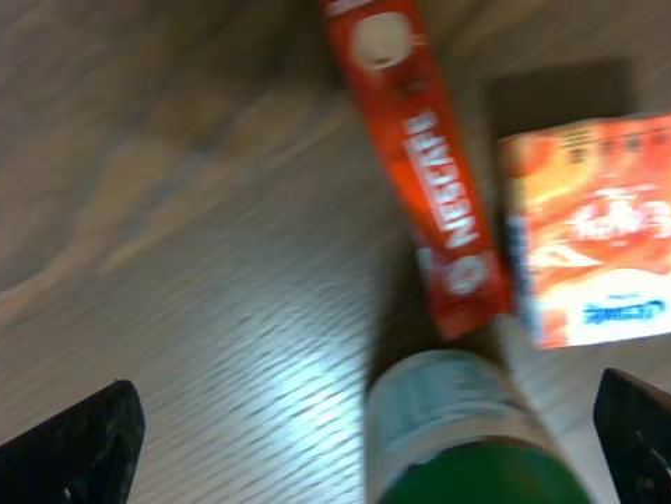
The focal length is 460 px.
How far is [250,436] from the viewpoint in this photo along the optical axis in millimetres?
191

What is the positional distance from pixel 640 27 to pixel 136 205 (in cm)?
18.8

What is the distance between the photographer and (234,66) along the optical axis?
0.156 metres

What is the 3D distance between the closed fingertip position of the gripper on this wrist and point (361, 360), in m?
0.087

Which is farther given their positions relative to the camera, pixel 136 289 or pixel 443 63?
pixel 136 289

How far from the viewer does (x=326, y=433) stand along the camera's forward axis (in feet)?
0.624

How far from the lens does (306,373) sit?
184 millimetres

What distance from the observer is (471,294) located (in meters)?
0.158

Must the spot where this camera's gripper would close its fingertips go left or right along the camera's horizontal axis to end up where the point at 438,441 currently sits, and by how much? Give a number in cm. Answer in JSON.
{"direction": "right", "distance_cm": 2.3}

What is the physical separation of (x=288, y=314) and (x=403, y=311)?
4.4 cm

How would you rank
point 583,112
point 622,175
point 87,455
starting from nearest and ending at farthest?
point 87,455, point 622,175, point 583,112

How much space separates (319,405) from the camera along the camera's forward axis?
18.7 cm

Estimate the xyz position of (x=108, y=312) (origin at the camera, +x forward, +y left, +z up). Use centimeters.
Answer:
(18.0, 8.8, -2.4)

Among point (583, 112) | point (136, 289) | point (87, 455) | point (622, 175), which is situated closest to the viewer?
point (87, 455)

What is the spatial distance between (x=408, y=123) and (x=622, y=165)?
0.067 meters

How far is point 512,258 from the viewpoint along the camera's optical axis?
0.160 m

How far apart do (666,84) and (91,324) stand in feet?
0.756

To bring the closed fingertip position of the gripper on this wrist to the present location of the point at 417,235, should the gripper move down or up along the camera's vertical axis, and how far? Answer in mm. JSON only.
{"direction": "up", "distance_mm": 40}

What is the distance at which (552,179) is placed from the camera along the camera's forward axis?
0.137m

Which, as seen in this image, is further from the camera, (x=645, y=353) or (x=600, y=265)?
(x=645, y=353)

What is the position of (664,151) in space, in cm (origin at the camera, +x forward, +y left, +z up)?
(13.2, -10.0, 3.0)

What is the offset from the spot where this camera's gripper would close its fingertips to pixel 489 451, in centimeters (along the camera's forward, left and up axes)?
(2.0, -3.5, -1.7)

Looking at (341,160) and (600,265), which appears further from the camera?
(341,160)

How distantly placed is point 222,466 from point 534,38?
0.206 metres

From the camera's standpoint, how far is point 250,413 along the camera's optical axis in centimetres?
18.9

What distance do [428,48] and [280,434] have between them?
160 mm

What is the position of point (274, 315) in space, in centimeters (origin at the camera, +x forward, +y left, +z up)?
(17.8, 2.3, -2.5)
